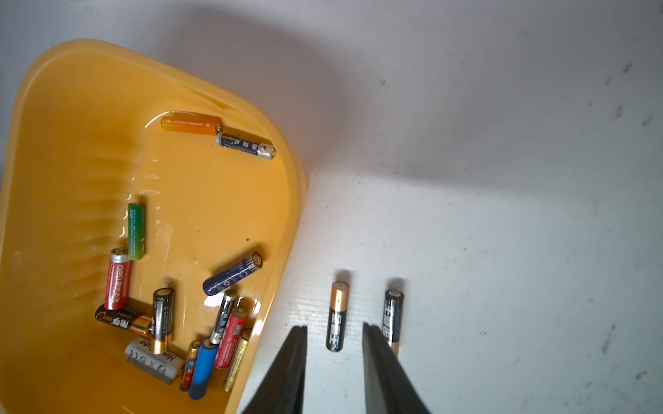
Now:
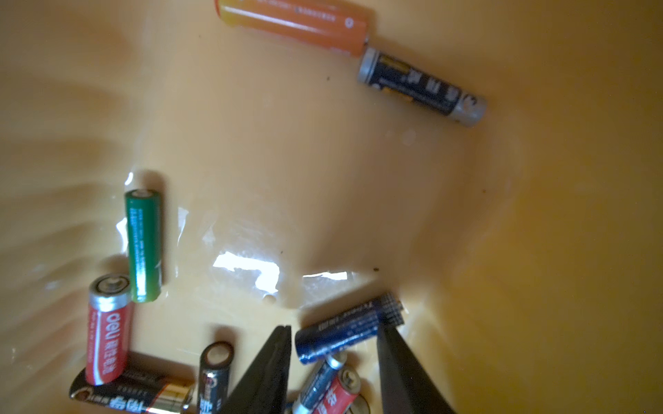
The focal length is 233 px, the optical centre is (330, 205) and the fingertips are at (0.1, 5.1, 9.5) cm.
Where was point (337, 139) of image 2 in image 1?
[216, 172]
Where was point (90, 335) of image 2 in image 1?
[108, 277]
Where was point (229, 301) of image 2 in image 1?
[175, 264]
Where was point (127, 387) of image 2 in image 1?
[122, 313]
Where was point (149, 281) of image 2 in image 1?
[137, 247]
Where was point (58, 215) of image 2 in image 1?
[99, 212]
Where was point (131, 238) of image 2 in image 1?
[129, 224]
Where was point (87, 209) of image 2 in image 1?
[112, 212]
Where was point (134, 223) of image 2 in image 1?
[131, 216]
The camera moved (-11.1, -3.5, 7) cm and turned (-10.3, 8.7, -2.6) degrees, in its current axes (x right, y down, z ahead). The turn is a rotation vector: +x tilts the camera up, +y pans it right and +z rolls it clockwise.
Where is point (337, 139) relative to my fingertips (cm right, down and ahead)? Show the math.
Match in image 1: (216, 172)
Lens distortion: small
Corrected for the turn = (216, 172) rotated by (10.3, -8.7, 2.6) degrees = (164, 115)
Shift in x = 164 - 337 = -173 px
Pixels from centre = 164 - 330 = -166 px
Depth = (focal length * move right - pixels from centre * move ahead) / shift = (233 * (-11.1) - (-166) * 7) / (-173) = (-2586.3 - (-1162)) / (-173) = -1424.3 / (-173) = 8.2 cm
Right of the camera = (x - centre x) * depth / focal length = (337 - 330) * 8.2 / 233 = 0.2 cm
Down from the camera = (y - centre y) * depth / focal length = (139 - 205) * 8.2 / 233 = -2.3 cm
From the fingertips = (right, down, depth) - fingertips = (0.2, -2.3, 8.2) - (0.1, 5.1, 9.5) = (0.1, -7.4, -1.3) cm
Between the fingers? no
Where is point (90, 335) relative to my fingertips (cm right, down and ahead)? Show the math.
Match in image 1: (108, 277)
Lens distortion: small
Corrected for the turn = (108, 277) rotated by (10.3, -8.7, 2.6) degrees = (37, 229)
Shift in y = 229 - 335 = -106 px
Pixels from centre = 229 - 205 = 24 px
Depth = (focal length * move down - pixels from centre * move ahead) / shift = (233 * (-3.5) - 24 * 7) / (-106) = (-815.5 - 168) / (-106) = -983.5 / (-106) = 9.3 cm
Right of the camera: about -9.6 cm
Down from the camera: about 4.9 cm
From the fingertips = (right, down, depth) - fingertips = (-9.6, 4.9, 9.3) - (0.1, 5.1, 9.5) = (-9.7, -0.2, -0.2) cm
Between the fingers? no
